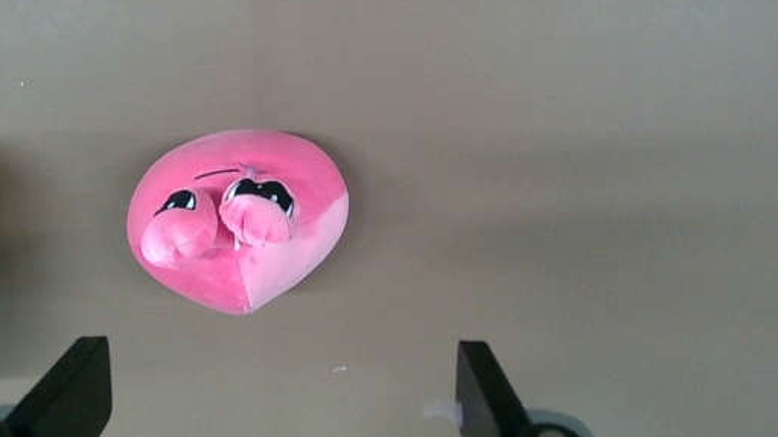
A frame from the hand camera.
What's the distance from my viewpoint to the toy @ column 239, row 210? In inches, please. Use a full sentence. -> The photo places the toy @ column 239, row 210 at a depth of 15.4 inches.
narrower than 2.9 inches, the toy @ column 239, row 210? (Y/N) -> N.
